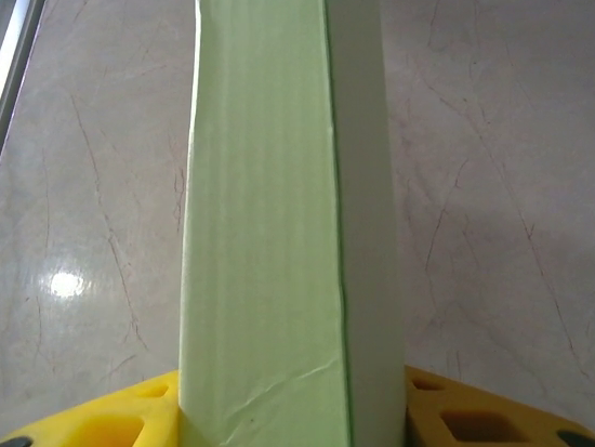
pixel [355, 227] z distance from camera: 0.077 m.
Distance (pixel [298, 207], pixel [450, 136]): 0.160 m.
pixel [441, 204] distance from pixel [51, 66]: 0.215 m.
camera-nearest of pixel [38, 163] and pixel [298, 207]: Pixel [298, 207].
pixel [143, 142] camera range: 0.209 m.
